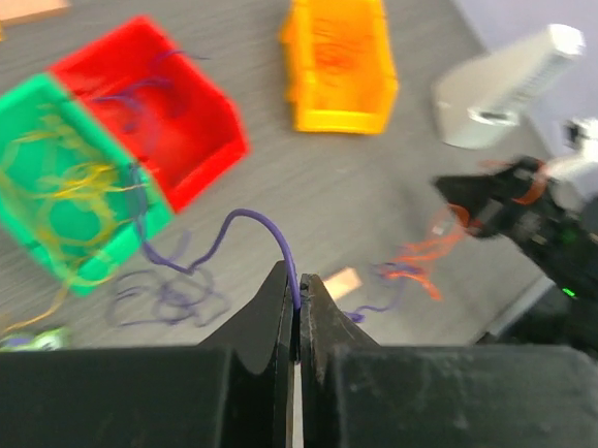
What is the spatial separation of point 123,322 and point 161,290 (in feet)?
0.164

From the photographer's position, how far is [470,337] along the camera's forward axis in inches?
23.86

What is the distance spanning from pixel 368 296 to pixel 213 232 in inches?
8.30

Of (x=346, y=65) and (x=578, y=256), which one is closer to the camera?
(x=578, y=256)

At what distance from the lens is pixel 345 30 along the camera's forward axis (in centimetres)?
62.0

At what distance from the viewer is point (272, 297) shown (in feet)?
0.363

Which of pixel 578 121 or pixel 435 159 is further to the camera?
pixel 435 159

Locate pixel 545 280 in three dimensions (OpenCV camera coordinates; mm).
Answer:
(379, 87, 676)

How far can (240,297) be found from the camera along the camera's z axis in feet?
1.695

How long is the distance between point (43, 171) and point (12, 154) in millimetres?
33

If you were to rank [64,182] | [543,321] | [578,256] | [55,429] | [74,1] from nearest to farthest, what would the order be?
1. [55,429]
2. [578,256]
3. [64,182]
4. [74,1]
5. [543,321]

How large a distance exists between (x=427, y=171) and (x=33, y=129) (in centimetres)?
49.9

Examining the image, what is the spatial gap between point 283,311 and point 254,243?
0.438 meters

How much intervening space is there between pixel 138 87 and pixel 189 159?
103 millimetres

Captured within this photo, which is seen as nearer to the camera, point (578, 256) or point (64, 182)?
point (578, 256)

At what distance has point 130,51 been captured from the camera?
1.595 feet

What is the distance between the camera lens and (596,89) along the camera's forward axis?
2.267 feet

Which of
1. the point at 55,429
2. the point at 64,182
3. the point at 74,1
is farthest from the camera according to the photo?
the point at 74,1

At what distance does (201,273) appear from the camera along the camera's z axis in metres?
0.509

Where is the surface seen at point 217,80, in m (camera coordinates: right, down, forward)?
(-0.105, -0.185, 0.574)

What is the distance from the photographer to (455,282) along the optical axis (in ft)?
2.033

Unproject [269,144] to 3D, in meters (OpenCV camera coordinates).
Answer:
(-0.038, -0.103, 0.576)

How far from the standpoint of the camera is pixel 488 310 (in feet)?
2.054
